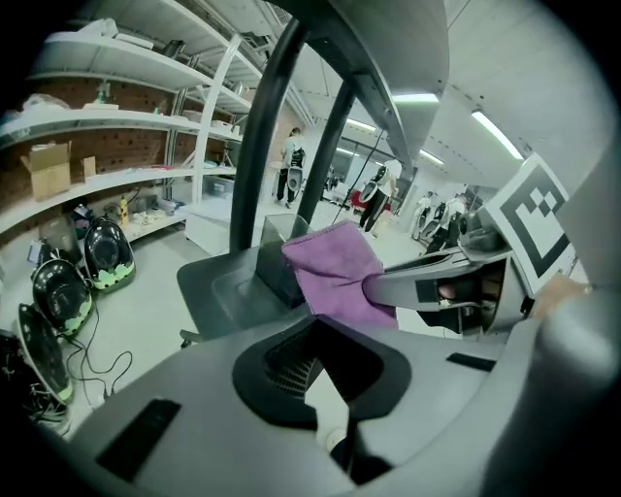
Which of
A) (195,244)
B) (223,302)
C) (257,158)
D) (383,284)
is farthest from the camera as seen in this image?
(195,244)

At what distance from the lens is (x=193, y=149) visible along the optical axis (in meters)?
1.427

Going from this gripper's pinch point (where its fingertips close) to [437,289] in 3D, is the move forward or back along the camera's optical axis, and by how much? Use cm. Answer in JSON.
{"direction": "back", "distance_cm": 2.2}

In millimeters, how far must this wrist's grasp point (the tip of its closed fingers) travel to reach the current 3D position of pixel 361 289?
56

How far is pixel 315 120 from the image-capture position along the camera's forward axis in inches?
177.48

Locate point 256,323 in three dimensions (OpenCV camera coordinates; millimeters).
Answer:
(-72, 102, 166)

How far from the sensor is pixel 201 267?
0.668 feet

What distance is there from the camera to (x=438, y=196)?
4.633 meters

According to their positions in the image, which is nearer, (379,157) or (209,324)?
(209,324)

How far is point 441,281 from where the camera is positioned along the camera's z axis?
0.285 feet

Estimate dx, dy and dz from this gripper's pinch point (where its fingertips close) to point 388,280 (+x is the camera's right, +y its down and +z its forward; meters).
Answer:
(0.059, -0.021, 0.011)

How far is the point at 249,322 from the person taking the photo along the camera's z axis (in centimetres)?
16.4

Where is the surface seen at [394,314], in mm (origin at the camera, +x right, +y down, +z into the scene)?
(92, 81, 144)

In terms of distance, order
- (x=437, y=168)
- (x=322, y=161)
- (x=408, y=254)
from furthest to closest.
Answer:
(x=437, y=168) → (x=408, y=254) → (x=322, y=161)

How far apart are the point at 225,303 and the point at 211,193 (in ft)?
7.166

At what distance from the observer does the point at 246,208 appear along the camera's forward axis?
0.826 ft

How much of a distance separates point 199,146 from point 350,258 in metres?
1.652

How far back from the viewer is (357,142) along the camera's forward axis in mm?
4881

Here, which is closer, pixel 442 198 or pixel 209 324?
pixel 209 324

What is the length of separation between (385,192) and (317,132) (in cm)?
405.3

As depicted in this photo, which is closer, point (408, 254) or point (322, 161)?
point (322, 161)

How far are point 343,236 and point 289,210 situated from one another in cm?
296.8

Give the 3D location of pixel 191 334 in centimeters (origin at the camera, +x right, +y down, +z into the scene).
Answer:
(-51.6, 38.5, 45.5)

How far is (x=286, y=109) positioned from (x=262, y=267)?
4.770 metres

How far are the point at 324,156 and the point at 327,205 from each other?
4.611 m

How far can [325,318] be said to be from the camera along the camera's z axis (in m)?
0.098

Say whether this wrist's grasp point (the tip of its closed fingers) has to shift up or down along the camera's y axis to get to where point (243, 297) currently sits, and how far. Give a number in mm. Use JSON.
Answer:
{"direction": "down", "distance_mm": 24}
